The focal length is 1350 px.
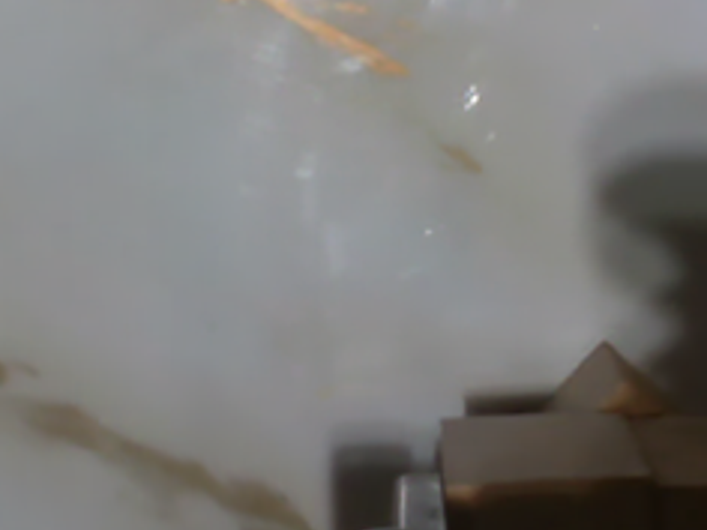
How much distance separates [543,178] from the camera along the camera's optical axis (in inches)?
9.48

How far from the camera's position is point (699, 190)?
0.239m

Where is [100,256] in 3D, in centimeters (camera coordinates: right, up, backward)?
(-4.6, 0.2, -24.9)

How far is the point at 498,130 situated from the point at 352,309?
42 mm

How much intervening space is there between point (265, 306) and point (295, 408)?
20 millimetres

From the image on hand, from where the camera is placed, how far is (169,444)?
10.02 inches

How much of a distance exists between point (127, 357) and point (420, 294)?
5.5cm

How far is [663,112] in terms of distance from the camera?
237mm

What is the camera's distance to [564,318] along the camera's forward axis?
0.245 metres

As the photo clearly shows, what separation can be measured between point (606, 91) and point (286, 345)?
7.4 cm

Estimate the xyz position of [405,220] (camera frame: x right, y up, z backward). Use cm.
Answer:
(0.9, 0.8, -24.4)

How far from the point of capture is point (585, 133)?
0.783 feet

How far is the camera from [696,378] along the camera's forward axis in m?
0.245

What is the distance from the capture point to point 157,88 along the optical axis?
243 mm

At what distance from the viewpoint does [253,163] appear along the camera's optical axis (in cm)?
24.4

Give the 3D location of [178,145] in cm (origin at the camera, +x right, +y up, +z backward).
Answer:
(-3.2, 2.2, -24.5)

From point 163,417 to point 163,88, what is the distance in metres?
0.061

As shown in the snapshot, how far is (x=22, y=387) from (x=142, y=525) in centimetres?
3.4
